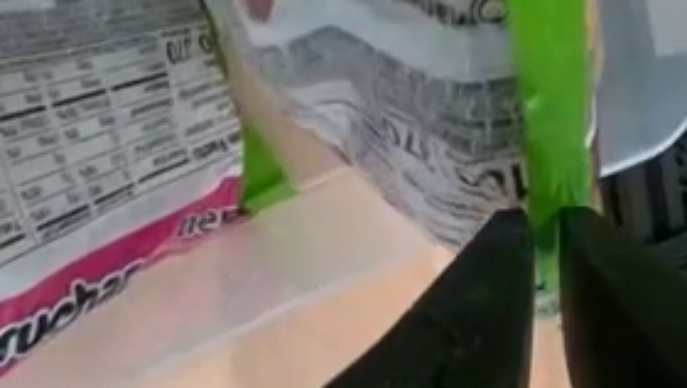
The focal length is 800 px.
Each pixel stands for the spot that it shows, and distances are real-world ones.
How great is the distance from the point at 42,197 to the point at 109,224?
1.8 centimetres

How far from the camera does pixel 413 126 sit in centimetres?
11.4

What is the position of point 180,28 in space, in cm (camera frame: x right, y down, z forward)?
(-3.9, -4.0, 19.7)

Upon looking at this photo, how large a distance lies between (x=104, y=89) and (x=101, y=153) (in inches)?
0.55

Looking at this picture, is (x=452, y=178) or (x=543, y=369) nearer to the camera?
(x=452, y=178)

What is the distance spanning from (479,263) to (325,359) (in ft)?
0.572

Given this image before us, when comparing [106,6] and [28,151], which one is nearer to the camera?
[28,151]

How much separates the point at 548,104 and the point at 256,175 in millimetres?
140

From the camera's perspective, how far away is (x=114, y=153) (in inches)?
6.97

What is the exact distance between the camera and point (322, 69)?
0.411ft

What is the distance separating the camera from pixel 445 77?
10.3 centimetres

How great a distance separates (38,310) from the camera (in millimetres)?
160

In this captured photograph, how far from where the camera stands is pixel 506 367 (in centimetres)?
6.4

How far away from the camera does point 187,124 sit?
199 millimetres

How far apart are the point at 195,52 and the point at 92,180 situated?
0.046 meters

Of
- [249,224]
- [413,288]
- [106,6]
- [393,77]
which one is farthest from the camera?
[413,288]

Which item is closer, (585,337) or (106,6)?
(585,337)

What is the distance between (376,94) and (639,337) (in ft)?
0.195

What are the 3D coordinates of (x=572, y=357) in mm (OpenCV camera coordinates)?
(28, 20, 95)

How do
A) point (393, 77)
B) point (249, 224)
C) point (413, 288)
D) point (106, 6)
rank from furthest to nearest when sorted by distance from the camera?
point (413, 288) → point (249, 224) → point (106, 6) → point (393, 77)

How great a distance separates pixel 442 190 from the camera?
117mm

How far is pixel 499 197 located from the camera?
4.34 inches

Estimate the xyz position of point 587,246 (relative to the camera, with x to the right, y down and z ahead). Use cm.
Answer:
(2.8, 0.6, 8.9)
